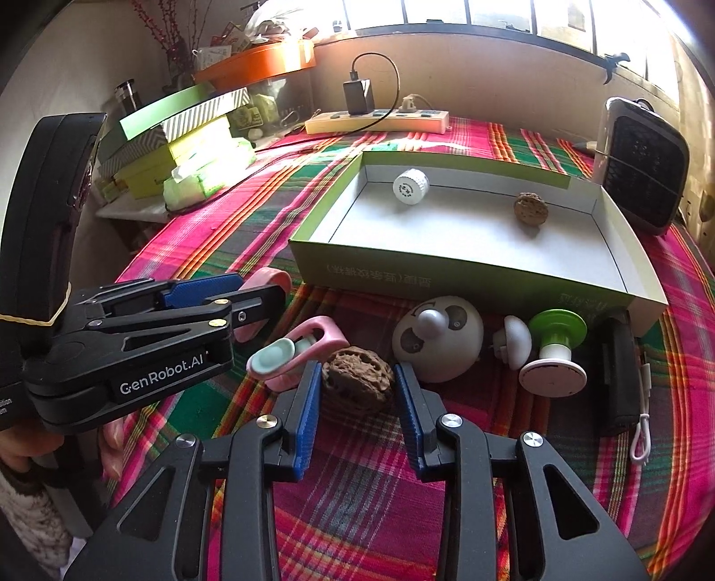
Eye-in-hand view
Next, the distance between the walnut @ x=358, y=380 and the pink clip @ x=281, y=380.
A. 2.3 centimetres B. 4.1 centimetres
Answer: B. 4.1 centimetres
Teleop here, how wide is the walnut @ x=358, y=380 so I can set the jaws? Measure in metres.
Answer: 0.030 metres.
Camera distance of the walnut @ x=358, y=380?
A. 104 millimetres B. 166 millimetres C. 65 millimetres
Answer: A. 104 millimetres
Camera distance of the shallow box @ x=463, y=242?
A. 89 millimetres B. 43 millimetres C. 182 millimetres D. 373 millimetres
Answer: C. 182 millimetres
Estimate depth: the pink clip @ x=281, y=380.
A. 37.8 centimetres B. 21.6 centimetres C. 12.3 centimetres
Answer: C. 12.3 centimetres
